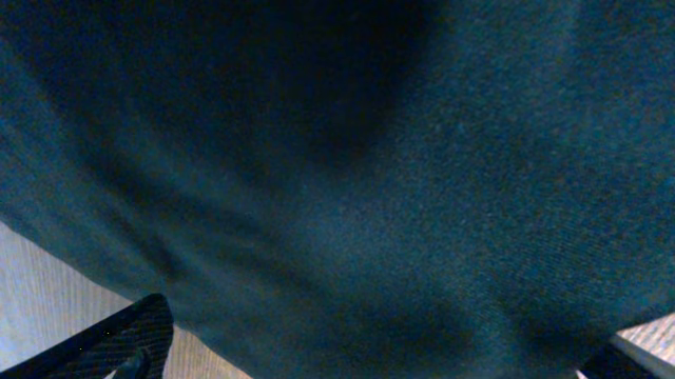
Which direction and how far sideways to align the fingertips with the dark garment at pixel x=348, y=167 (cm)? Number only. Count left as positive.
-0.4
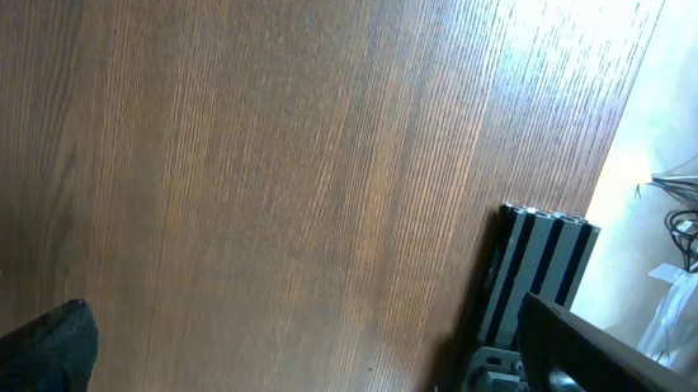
Which direction and how far sideways to align the fingertips with the black metal frame post at pixel x=536, y=277 (cm)? Number only. Use signs: + is left.
-17.7
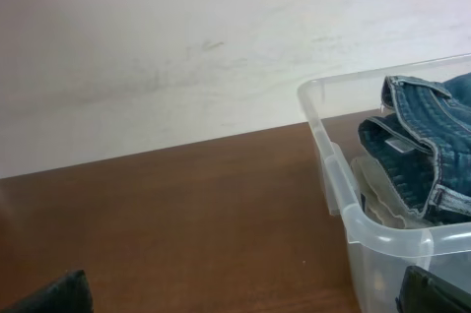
Which direction and how far sideways to align the fingertips with the jeans at pixel x=464, y=142 (cm)? Number only. Positive means left.
-14.1
